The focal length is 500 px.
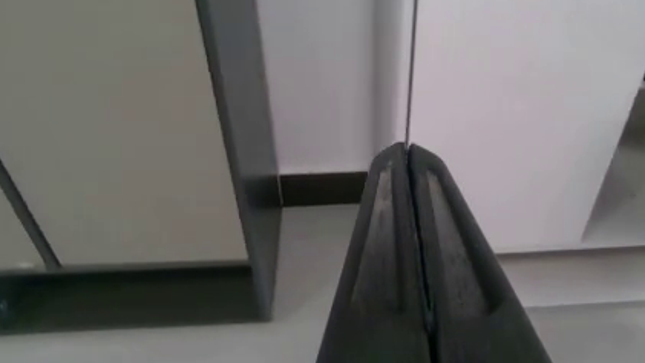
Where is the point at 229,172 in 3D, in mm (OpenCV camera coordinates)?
(-97, -9, 541)

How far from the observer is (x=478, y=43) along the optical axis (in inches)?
17.73

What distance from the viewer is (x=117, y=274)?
749mm

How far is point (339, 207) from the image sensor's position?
89.0 centimetres

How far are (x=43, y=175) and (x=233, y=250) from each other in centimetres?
21.3

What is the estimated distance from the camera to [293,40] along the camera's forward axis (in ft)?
2.348

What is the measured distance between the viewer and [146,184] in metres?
0.547

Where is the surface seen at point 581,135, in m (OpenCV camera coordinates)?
(0.277, -0.049, 0.514)

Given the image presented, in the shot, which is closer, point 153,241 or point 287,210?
point 153,241

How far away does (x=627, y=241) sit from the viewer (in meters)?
0.621

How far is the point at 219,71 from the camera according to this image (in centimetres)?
46.7

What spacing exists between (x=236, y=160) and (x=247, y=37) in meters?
0.164

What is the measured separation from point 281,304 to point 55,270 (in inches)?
11.40

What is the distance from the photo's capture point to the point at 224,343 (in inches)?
27.17

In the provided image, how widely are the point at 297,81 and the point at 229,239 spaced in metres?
0.275

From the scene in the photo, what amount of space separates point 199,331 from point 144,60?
0.399m

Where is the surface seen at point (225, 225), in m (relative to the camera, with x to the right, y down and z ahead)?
(-0.109, 0.051, 0.587)

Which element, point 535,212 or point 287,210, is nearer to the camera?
point 535,212

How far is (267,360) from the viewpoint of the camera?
2.194ft

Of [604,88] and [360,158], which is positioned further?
[360,158]

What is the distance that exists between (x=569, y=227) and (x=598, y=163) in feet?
0.325
